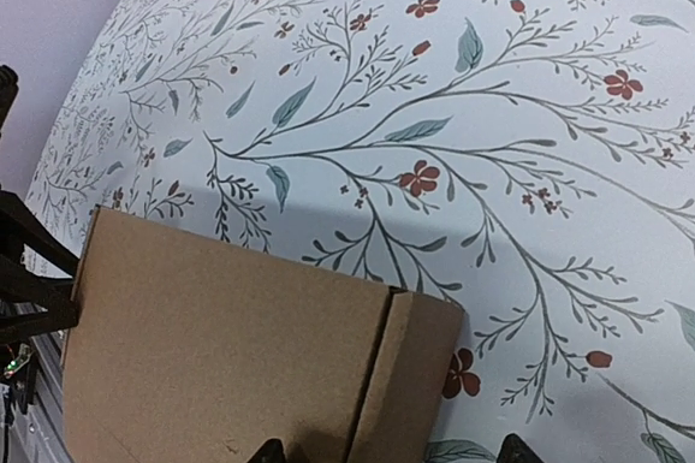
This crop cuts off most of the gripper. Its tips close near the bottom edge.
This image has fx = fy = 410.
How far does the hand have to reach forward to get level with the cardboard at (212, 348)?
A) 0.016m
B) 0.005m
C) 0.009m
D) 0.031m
D
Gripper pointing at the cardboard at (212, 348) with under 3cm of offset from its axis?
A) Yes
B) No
B
